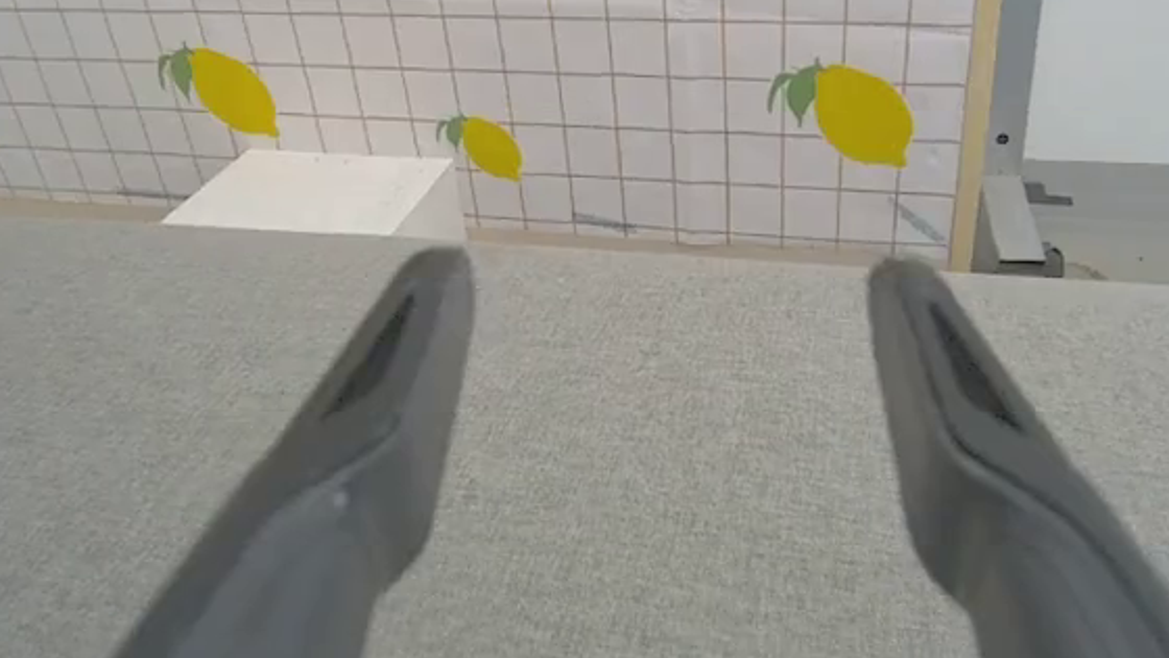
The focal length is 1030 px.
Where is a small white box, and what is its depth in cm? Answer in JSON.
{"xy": [287, 191], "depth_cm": 94.3}
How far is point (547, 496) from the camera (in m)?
0.275
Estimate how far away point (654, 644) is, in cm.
23.1
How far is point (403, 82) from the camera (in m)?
0.947
